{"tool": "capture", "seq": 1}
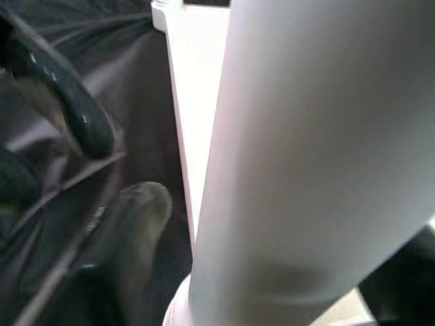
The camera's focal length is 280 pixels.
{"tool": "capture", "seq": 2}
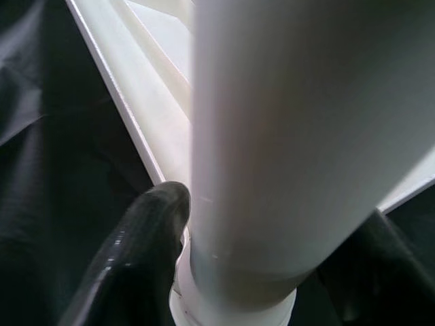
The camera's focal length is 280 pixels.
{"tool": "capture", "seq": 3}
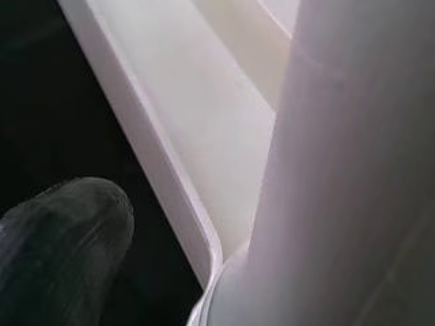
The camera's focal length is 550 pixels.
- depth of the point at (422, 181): 8 cm.
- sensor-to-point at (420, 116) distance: 7 cm.
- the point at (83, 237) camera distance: 8 cm.
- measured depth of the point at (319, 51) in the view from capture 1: 5 cm.
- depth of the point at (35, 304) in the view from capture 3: 6 cm.
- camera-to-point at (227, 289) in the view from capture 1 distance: 7 cm.
